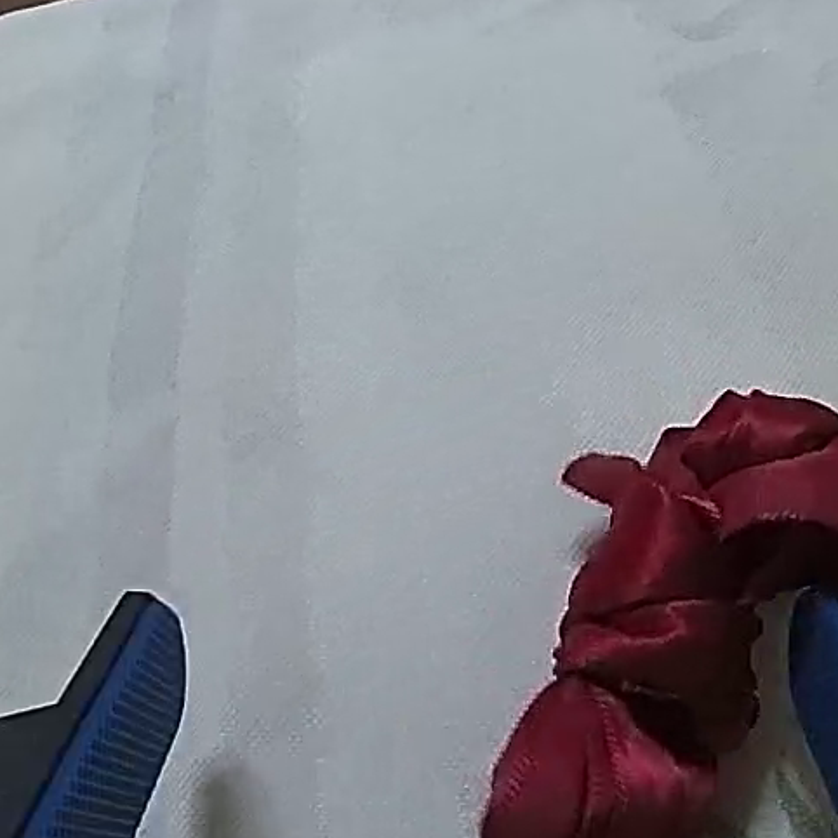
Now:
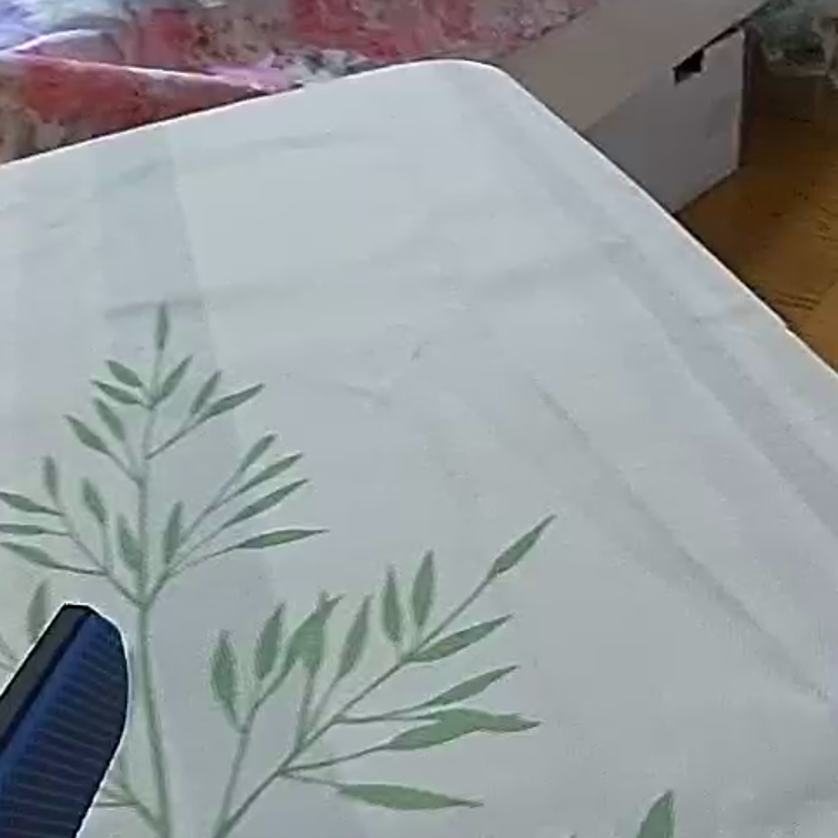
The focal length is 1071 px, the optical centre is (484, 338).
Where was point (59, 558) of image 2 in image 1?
out of view
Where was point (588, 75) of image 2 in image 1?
out of view
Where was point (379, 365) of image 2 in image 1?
out of view
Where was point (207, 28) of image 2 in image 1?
out of view
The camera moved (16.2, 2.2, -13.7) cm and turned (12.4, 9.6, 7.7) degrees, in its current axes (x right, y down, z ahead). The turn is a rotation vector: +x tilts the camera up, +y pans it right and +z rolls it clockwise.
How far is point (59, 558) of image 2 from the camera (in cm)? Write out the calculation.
Same point in image 1: out of view, so can't triangulate
Depth ≈ 24.3 cm
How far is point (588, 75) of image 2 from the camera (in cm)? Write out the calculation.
Same point in image 1: out of view, so can't triangulate
Depth ≈ 121.3 cm
